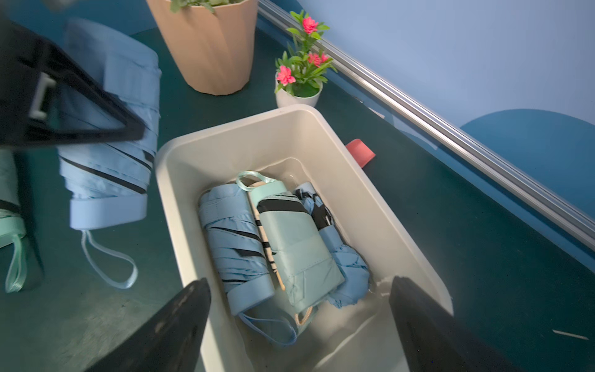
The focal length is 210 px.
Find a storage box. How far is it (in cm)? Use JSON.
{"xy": [284, 142], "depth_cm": 34.3}
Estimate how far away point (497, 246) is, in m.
0.416
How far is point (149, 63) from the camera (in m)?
0.179
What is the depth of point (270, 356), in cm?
27.2
